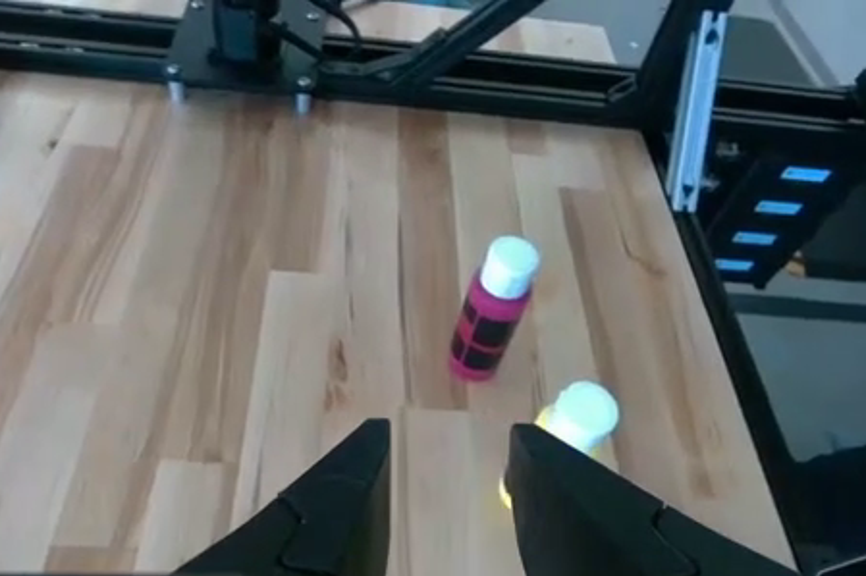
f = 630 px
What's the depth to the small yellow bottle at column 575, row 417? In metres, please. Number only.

0.274

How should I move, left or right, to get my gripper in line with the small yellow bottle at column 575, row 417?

right

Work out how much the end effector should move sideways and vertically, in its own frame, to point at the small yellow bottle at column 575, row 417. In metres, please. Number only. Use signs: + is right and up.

(0.068, -0.065)

